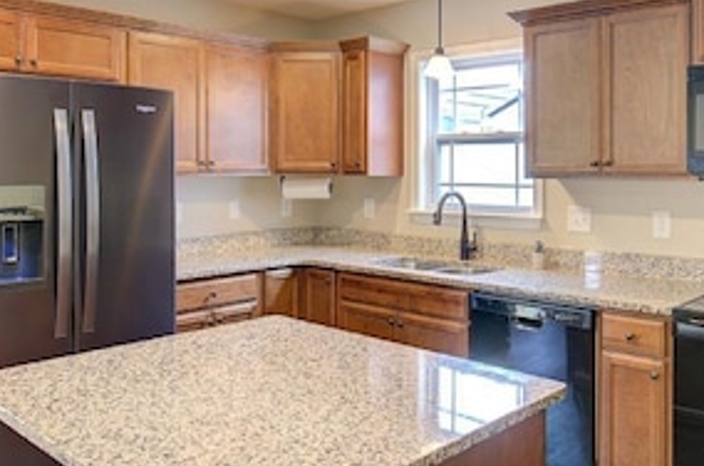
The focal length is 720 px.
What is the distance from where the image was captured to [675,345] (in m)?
2.62

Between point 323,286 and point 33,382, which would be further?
point 323,286

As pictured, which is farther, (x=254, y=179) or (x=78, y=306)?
(x=254, y=179)

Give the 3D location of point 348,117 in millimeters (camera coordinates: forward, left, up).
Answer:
(4365, 5, 711)

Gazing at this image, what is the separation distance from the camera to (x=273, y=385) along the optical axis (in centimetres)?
179

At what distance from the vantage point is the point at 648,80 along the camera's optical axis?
9.86ft

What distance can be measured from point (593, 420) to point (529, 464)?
140 centimetres

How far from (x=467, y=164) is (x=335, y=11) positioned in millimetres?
1419

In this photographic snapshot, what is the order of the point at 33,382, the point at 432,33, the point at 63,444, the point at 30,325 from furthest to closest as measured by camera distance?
the point at 432,33 → the point at 30,325 → the point at 33,382 → the point at 63,444

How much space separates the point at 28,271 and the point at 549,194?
2.47m

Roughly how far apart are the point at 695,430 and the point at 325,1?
320cm

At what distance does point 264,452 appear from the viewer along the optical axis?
1376 millimetres

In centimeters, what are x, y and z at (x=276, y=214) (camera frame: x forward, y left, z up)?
(490, 48, 14)

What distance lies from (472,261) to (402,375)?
228 centimetres

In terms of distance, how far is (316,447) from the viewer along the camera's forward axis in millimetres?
1385

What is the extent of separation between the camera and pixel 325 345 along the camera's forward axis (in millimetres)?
2151

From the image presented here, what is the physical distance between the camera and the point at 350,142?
4361 millimetres

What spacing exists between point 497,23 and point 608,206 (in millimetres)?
1239

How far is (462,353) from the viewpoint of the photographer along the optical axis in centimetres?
341

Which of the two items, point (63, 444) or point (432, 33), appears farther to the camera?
point (432, 33)

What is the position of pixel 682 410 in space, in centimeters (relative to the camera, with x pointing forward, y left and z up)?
(261, -123, -65)

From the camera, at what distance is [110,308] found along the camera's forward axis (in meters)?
3.24

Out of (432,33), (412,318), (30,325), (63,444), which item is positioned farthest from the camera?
(432,33)
